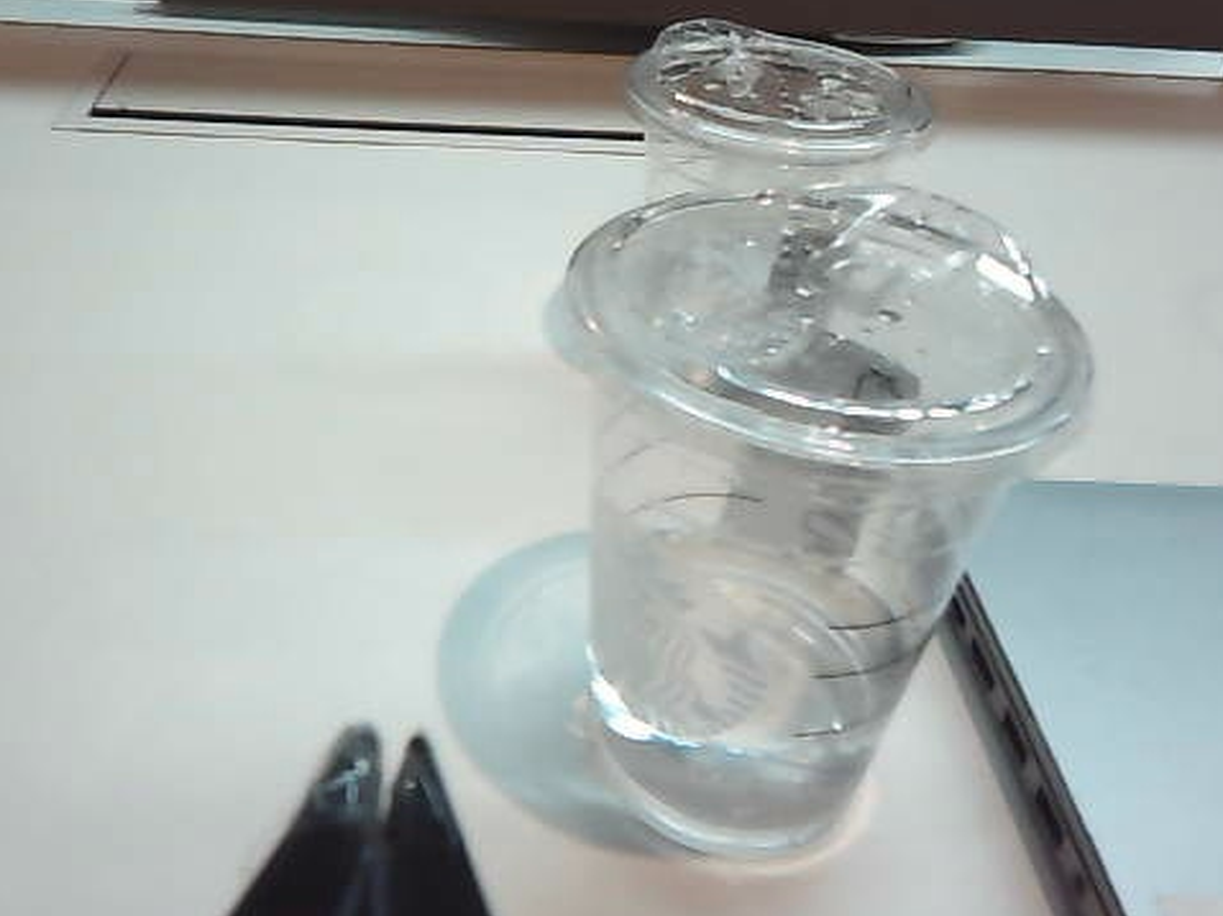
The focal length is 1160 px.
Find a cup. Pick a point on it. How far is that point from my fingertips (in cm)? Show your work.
Where the fingertips would meet: at (389, 780), depth ≈ 9.5 cm
Cup: at (745, 108), depth ≈ 35.2 cm
Ahead = object depth - fingertip depth = 35.2 - 9.5 = 25.7 cm
Right of the fingertips ≈ 8.3 cm
Down from the fingertips ≈ -10.0 cm
Distance = √(ahead² + right² + down²) = √(25.7² + 8.3² + (-10.0)²) = 28.8 cm
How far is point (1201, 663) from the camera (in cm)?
28.4
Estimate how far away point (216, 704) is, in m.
0.283
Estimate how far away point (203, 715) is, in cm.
28.1
